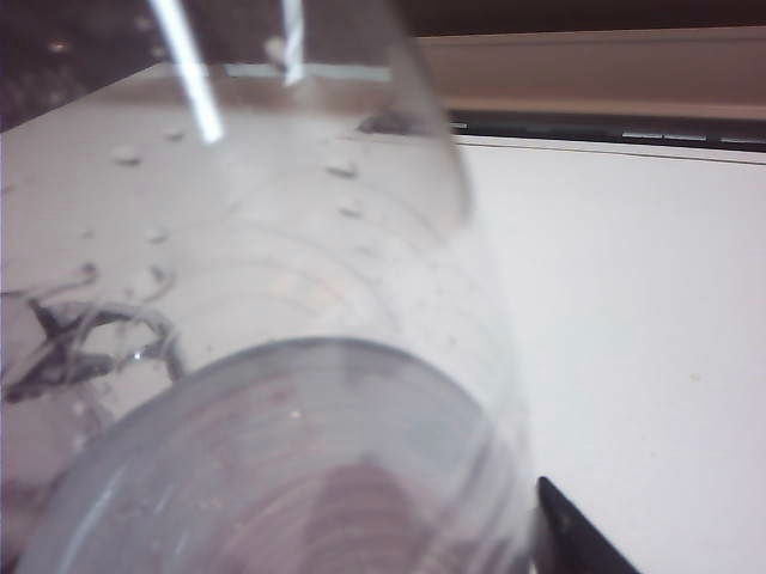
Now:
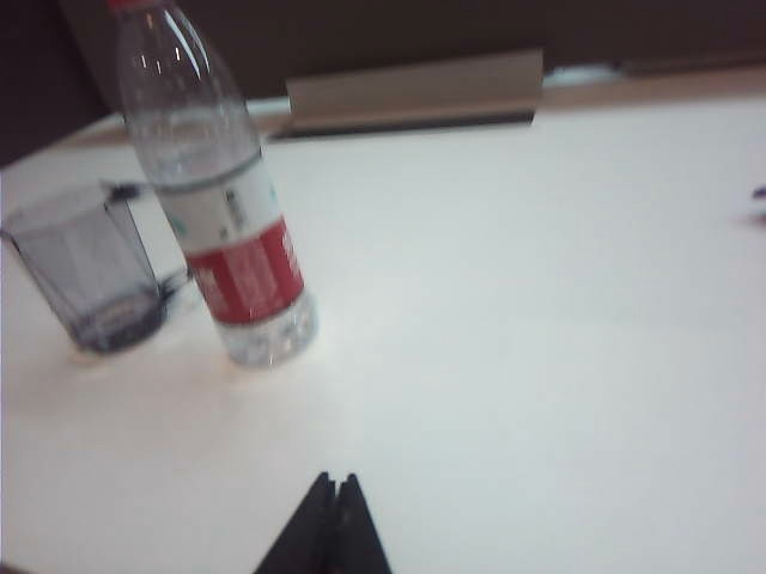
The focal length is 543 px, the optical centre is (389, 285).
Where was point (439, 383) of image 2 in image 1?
out of view
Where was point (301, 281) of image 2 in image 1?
out of view
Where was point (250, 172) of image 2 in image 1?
out of view
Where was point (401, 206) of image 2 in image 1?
[650, 323]
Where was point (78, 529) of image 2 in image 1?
out of view
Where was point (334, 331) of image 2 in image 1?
out of view
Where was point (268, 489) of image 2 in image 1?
out of view
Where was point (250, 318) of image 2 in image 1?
out of view
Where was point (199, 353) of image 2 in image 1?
out of view
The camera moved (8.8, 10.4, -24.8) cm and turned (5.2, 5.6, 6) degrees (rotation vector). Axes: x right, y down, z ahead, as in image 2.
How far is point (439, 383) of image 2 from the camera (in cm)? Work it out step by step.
Same point in image 1: out of view, so can't triangulate
Depth ≈ 31.1 cm
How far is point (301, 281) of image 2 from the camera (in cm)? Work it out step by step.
Same point in image 1: out of view, so can't triangulate
Depth ≈ 35.0 cm
